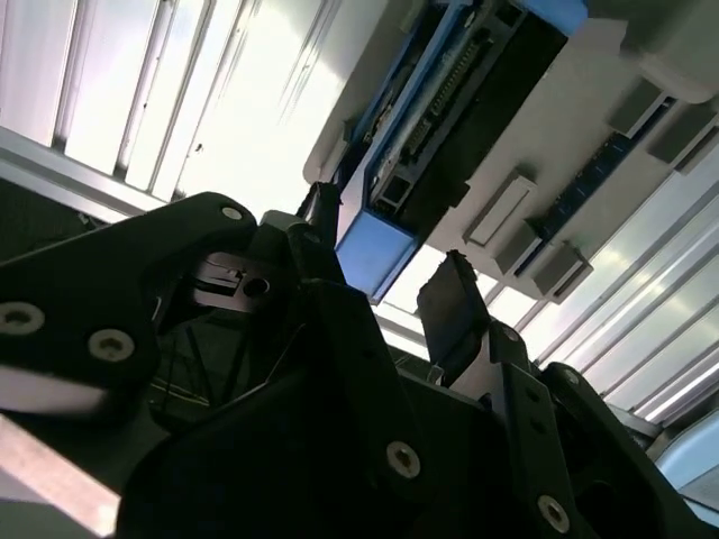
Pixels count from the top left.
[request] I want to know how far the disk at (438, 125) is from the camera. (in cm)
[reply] 12.6 centimetres
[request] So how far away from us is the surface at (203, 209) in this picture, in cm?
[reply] 9.9 centimetres
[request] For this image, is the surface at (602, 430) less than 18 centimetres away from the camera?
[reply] Yes
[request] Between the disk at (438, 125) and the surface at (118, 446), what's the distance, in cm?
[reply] 10.8 centimetres
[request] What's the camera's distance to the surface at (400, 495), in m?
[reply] 0.058 metres
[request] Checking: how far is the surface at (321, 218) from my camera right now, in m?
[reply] 0.128 metres
